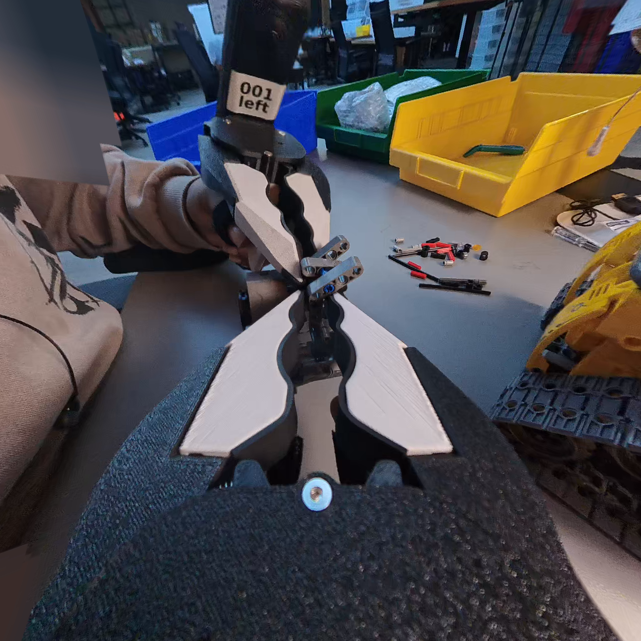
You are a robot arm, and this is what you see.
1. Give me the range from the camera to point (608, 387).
about 4.7 inches
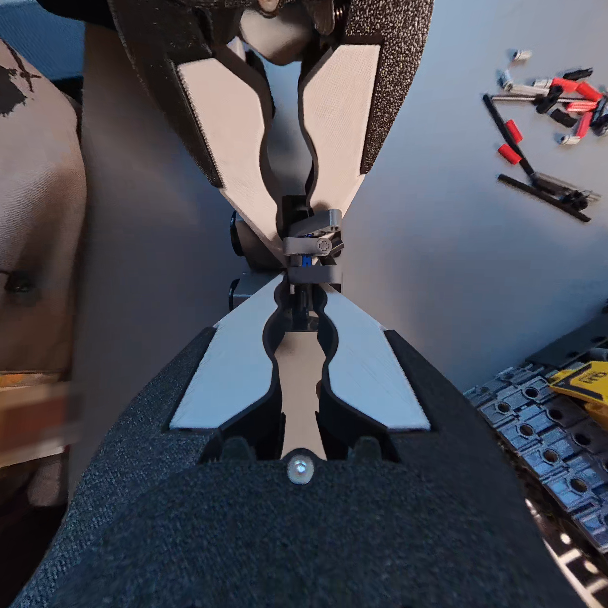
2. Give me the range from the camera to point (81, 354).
about 7.7 inches
